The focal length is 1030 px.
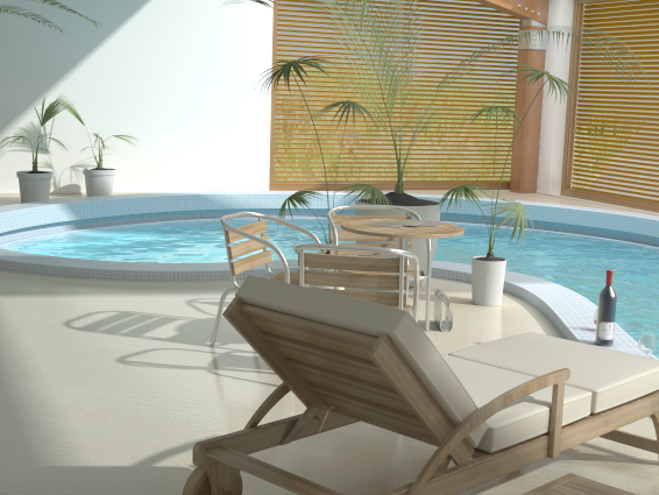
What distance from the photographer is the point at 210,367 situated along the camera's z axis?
215 inches

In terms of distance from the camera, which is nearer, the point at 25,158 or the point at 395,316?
the point at 395,316

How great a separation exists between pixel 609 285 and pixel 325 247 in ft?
6.05

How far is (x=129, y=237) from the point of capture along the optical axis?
1178 centimetres

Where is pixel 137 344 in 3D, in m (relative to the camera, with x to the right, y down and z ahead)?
(-1.09, 0.55, 5.91)

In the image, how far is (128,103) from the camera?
13699mm

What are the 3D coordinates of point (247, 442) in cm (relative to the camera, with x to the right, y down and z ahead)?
(-27, 65, 346)

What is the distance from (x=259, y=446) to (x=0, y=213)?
26.4 feet

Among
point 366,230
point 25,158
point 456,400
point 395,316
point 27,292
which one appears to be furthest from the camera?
point 25,158

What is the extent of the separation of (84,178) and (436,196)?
471 cm

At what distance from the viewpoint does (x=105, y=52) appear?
1349cm

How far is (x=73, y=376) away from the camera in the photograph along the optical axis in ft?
17.1

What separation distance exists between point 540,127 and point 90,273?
972 cm

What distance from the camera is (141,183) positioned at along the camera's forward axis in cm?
1392

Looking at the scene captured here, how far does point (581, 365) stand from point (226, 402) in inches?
68.0

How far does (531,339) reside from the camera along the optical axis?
14.5ft

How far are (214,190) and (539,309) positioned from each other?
7.86m

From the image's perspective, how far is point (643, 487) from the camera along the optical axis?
12.9 feet

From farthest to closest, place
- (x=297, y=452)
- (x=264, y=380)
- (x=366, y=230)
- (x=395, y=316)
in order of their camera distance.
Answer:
(x=366, y=230) → (x=264, y=380) → (x=297, y=452) → (x=395, y=316)

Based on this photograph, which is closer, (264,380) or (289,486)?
(289,486)

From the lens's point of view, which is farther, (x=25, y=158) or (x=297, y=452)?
(x=25, y=158)

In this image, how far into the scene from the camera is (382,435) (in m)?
4.46

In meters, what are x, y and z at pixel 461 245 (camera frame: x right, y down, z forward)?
(1.54, -0.03, 12.00)
